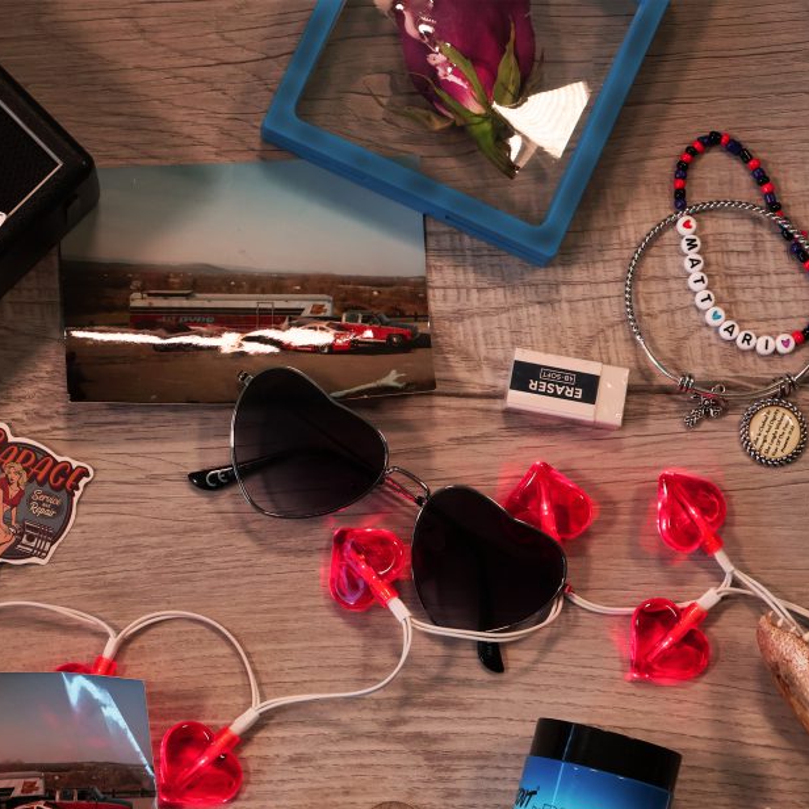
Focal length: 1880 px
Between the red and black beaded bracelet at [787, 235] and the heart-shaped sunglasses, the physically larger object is the heart-shaped sunglasses.
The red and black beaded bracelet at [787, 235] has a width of 2.0 inches.
